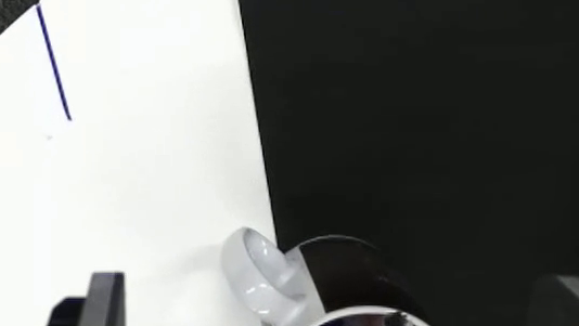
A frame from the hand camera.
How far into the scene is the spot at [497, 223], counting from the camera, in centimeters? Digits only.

44.2

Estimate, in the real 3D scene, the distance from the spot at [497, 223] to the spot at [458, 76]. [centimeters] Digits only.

8.9

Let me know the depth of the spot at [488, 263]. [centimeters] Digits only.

44.8

